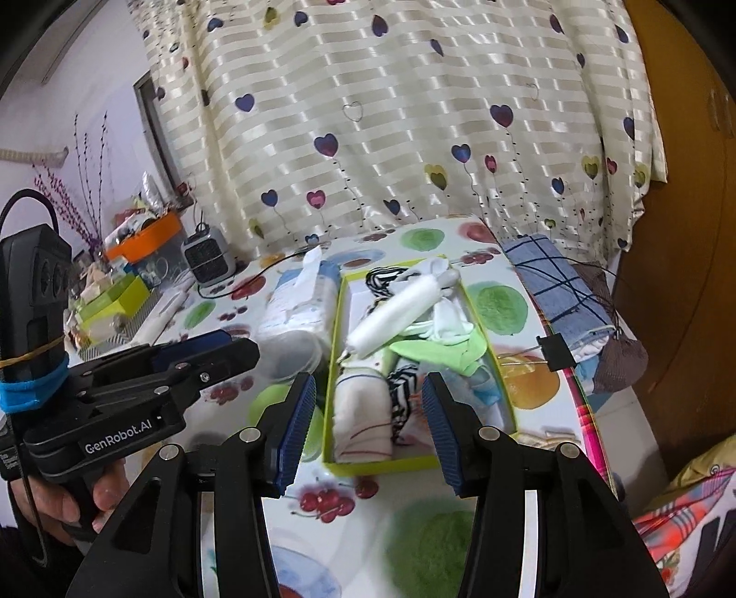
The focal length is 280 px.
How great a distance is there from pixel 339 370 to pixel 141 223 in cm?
81.5

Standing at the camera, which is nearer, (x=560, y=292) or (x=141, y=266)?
(x=560, y=292)

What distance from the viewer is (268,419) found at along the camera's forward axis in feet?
0.284

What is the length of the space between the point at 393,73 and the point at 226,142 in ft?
1.470

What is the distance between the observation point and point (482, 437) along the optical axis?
0.074 m

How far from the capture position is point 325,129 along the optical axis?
1.965ft

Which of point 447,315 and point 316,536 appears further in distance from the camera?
point 447,315

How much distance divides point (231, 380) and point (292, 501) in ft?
0.648

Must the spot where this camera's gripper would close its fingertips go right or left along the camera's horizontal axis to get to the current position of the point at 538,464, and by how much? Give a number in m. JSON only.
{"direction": "right", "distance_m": 0.051}

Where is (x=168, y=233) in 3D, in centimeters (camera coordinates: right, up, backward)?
(-63.5, 24.0, -72.5)

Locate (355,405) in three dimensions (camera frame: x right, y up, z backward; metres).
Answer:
(-0.008, -0.072, -0.203)

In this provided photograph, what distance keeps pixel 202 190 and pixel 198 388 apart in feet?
2.312

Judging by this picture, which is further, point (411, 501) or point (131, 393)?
point (411, 501)

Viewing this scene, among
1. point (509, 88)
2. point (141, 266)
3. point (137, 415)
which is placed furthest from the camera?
point (141, 266)

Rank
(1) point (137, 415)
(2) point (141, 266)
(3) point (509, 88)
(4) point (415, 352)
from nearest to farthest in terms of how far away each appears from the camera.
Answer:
(1) point (137, 415) < (4) point (415, 352) < (3) point (509, 88) < (2) point (141, 266)

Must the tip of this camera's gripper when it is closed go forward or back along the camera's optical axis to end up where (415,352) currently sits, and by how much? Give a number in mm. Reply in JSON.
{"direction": "forward", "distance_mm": 117}

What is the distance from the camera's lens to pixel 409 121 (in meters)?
0.560

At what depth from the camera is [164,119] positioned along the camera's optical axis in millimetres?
479

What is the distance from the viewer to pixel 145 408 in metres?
0.077

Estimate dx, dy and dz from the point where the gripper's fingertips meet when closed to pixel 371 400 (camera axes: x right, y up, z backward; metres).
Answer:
(0.003, -0.032, -0.076)

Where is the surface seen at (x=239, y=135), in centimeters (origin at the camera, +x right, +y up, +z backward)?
(-31.9, 43.7, -56.8)

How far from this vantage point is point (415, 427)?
7.04 inches

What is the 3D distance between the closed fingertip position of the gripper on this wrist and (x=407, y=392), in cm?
10.0

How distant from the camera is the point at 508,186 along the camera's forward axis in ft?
2.083

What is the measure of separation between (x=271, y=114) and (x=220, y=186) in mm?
234

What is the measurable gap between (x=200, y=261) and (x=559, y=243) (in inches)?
38.19

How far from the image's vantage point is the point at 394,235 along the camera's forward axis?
56.4 cm
